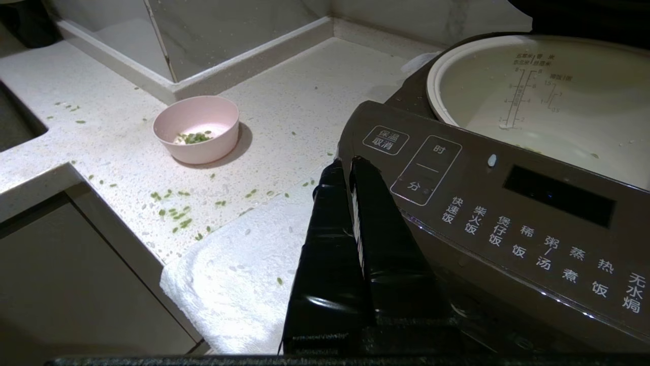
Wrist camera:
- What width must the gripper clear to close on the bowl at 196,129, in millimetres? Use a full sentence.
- The real width of the bowl at 196,129 is roughly 118 millimetres.
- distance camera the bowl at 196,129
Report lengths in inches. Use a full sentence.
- The camera sees the bowl at 196,129 at a depth of 20 inches.
